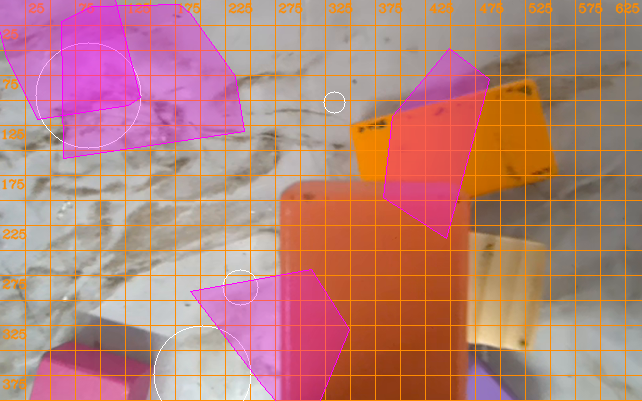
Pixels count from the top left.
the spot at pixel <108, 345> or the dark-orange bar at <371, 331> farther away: the spot at pixel <108, 345>
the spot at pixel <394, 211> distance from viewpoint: 84 millimeters
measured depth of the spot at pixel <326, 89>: 177 millimeters
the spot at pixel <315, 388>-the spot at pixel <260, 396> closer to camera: the spot at pixel <315, 388>
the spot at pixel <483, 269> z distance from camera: 156 millimeters
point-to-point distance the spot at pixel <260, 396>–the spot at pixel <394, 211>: 117 millimeters
